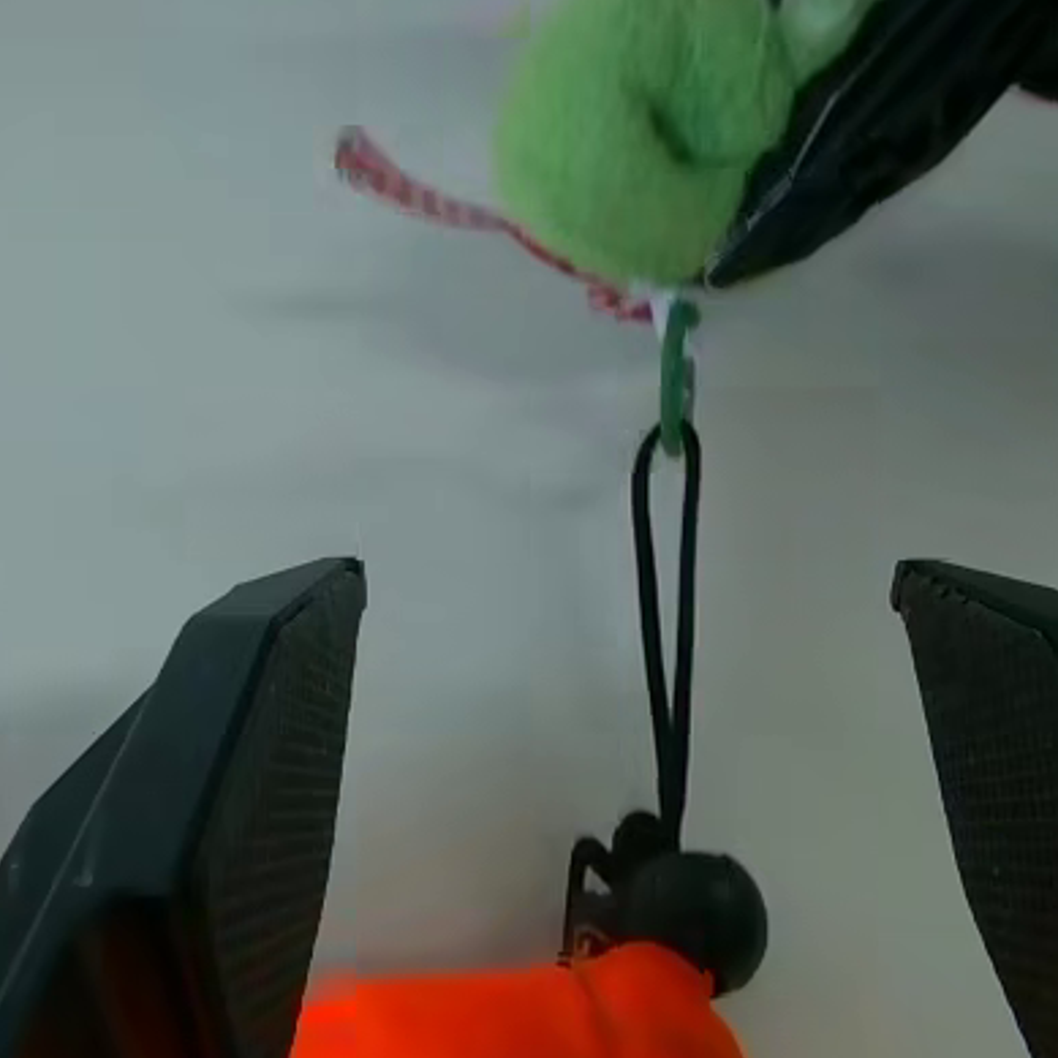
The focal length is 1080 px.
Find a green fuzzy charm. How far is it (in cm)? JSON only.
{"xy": [654, 88], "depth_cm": 14.3}
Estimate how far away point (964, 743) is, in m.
0.09
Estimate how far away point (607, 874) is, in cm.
12.6
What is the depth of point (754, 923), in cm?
10.8
